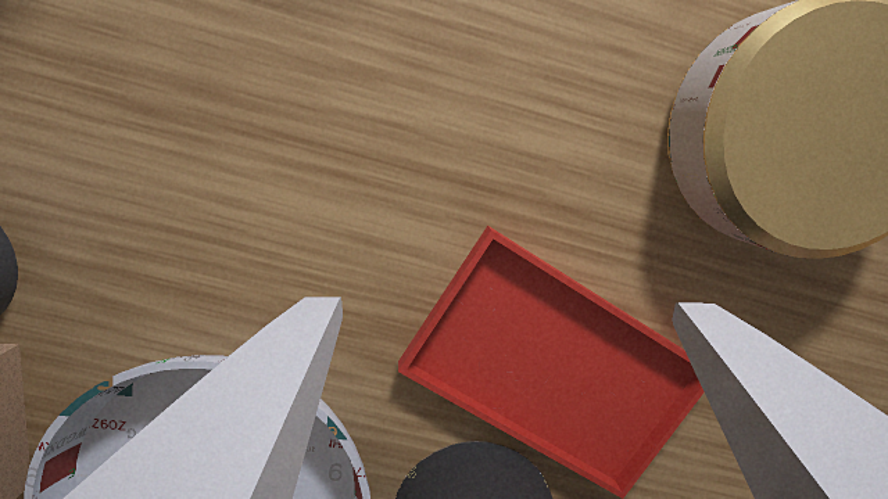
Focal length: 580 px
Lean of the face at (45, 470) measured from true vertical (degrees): 12
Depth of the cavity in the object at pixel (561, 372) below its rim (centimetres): 0.8
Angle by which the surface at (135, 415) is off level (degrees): 0
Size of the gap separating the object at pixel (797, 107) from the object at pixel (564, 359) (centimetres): 4.5
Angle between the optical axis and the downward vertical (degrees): 12
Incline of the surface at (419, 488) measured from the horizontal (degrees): 90
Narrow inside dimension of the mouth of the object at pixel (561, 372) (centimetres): 5.9
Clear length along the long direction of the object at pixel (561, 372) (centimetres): 10.2
